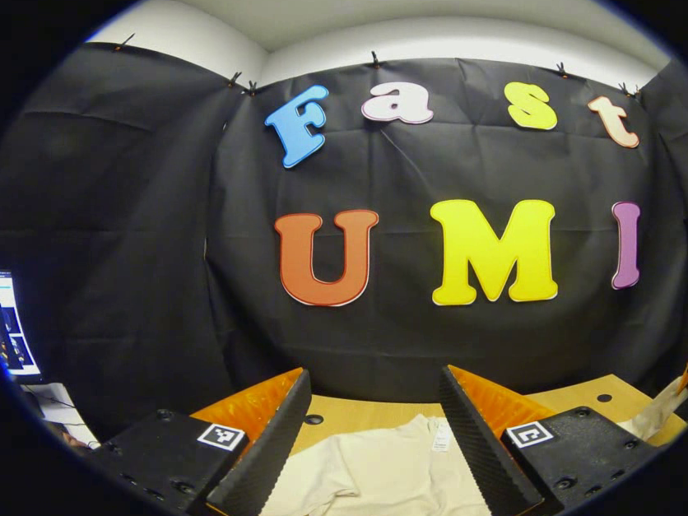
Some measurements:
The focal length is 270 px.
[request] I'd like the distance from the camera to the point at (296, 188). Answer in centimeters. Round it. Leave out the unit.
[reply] 79
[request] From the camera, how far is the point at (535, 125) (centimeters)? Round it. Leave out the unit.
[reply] 53
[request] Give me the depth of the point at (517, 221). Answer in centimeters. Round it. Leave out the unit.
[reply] 55
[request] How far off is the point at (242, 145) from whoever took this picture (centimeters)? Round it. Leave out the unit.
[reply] 84
